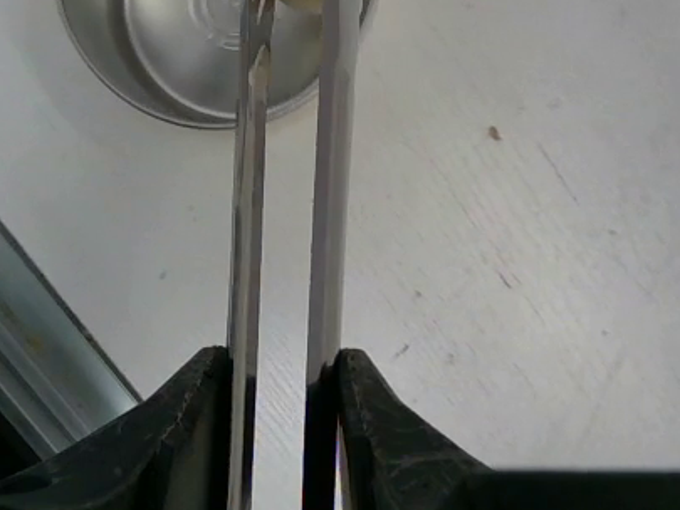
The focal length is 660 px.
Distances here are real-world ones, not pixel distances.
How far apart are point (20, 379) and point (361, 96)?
221 millimetres

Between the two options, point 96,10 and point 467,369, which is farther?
point 467,369

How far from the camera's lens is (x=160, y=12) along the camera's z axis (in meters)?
0.290

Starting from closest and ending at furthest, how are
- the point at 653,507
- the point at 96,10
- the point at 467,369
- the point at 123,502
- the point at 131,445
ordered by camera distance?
the point at 653,507 → the point at 123,502 → the point at 131,445 → the point at 96,10 → the point at 467,369

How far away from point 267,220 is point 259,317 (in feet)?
0.152

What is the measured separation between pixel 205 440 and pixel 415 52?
0.764 ft

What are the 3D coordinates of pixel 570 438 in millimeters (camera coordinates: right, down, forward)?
(112, 90, 322)

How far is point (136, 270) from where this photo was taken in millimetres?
308

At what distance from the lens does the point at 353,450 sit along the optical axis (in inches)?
3.49

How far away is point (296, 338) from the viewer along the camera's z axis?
0.313m

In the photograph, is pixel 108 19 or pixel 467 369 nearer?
pixel 108 19

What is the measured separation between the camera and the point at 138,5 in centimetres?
28.9

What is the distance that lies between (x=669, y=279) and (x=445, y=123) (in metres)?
0.127

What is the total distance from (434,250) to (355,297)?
4.3cm

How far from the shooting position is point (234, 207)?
30.4cm

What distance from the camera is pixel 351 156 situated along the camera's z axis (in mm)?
301

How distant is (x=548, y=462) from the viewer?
323 millimetres

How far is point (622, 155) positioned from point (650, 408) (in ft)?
0.400

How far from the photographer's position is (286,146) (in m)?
0.301

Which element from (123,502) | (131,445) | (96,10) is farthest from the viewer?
(96,10)

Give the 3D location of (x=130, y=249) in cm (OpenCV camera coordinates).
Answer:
(-9.9, -0.3, 30.6)

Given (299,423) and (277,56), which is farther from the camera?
(299,423)

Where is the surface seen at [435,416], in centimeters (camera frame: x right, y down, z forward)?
(4.6, 7.9, 31.9)
